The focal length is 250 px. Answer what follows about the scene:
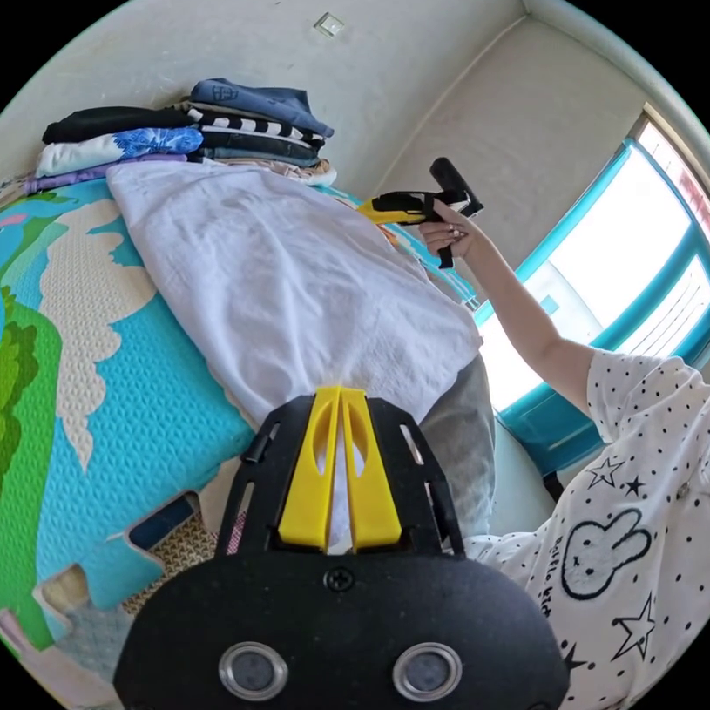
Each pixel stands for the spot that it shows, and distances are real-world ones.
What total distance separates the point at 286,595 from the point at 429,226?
17.48 inches

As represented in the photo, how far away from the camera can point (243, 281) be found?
20.1cm

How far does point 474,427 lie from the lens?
0.37 metres

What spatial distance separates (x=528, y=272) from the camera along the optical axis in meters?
1.40

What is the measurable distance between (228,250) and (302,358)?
0.14 m

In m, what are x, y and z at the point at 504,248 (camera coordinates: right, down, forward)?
(0.987, -0.728, 1.384)

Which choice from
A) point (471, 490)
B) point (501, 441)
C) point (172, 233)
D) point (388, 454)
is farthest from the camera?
point (501, 441)

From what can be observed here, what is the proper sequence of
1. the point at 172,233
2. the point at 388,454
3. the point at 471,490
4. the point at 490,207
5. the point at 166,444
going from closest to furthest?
the point at 388,454
the point at 166,444
the point at 172,233
the point at 471,490
the point at 490,207

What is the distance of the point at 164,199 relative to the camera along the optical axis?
0.22 m

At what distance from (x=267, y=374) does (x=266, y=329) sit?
0.04 meters

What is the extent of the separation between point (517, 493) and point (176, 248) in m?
2.16

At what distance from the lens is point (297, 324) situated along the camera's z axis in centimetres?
20.6

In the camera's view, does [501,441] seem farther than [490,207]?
Yes

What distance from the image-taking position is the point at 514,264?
1.39 metres

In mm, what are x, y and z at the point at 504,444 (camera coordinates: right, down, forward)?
(1267, 716, 1736)

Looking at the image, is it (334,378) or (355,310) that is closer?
(334,378)

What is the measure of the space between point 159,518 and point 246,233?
277 mm

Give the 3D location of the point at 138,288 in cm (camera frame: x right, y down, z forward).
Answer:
(-18.2, -6.2, 15.6)

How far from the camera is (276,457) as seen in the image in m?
0.08

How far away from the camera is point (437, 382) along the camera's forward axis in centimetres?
26.4

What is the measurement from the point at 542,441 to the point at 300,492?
2442 millimetres

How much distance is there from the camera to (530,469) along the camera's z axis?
1.71 metres
